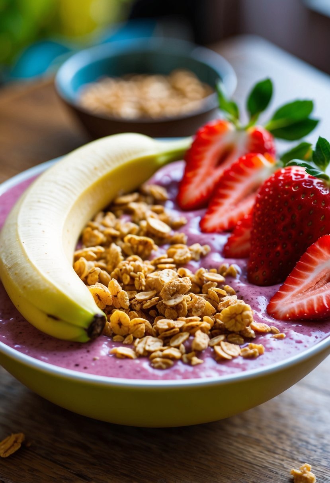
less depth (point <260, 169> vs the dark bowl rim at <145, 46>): point <260, 169>
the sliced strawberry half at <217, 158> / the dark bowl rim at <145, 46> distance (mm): 187
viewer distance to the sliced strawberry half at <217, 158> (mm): 373
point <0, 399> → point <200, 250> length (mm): 100
